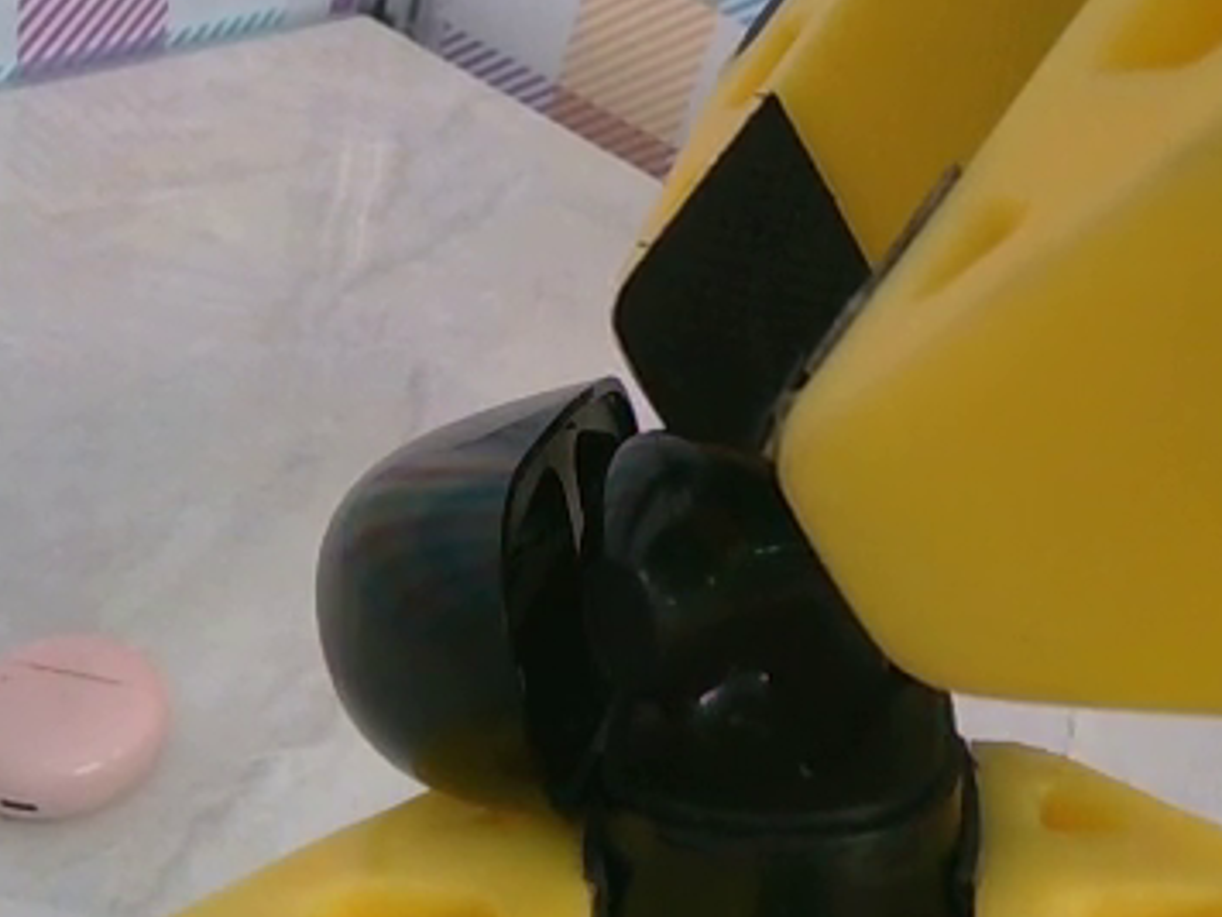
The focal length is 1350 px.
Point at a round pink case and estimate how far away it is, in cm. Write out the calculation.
Pixel: (56, 729)
Edge pixels: (58, 637), (58, 815)
Size in the image = 815 - 637 = 178 px
Real size ≈ 4.6 cm
Distance from the camera = focal length × real size / size in the image = 1350 × 4.6 / 178 = 34.9 cm
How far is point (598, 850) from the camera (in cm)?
6.9
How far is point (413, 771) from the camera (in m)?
0.072
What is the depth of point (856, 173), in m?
0.105
